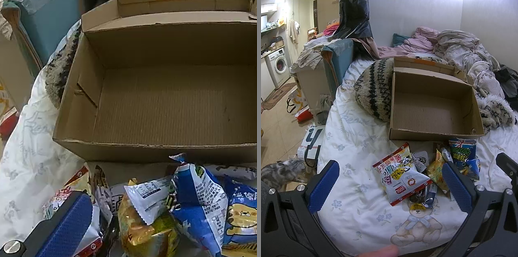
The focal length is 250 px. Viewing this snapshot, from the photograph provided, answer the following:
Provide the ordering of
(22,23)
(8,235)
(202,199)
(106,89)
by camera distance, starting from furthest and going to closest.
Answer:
(22,23) → (106,89) → (8,235) → (202,199)

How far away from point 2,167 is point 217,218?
416 mm

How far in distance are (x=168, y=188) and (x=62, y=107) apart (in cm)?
17.8

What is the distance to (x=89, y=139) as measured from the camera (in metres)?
0.410

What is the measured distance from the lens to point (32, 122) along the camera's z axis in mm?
513

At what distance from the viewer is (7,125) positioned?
1270 mm

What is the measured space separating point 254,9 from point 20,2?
57.7 centimetres

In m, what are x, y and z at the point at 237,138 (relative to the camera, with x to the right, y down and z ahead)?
(0.156, 0.014, 0.343)

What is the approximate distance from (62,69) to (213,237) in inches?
15.88

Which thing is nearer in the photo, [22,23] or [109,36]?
[109,36]

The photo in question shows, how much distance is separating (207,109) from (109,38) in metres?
0.192

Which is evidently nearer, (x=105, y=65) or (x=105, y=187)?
(x=105, y=187)

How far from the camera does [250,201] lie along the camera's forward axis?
0.247 m

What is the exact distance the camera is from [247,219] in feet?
0.743

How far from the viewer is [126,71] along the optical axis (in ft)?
1.505

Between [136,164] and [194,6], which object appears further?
[194,6]

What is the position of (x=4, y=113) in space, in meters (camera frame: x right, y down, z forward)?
(-0.754, -0.081, 1.392)

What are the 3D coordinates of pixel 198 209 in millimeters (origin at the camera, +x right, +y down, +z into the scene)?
(57, 71, 205)

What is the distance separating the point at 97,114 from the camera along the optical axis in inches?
17.25

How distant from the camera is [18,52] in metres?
0.916

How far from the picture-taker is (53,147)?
44.2cm

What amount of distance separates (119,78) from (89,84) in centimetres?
6.6

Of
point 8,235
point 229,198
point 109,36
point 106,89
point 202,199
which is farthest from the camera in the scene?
point 106,89
